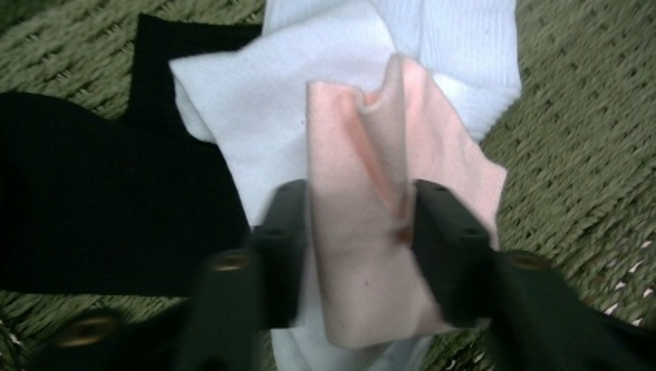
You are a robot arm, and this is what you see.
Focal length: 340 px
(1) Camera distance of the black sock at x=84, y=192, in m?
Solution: 0.132 m.
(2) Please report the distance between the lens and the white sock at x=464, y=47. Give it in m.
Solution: 0.160 m.
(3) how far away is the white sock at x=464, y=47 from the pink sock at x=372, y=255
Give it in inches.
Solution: 4.9 in.
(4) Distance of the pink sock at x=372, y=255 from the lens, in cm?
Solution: 8.9 cm.
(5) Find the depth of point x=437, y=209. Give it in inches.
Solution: 3.1 in.
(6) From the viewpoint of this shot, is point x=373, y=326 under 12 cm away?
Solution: Yes.
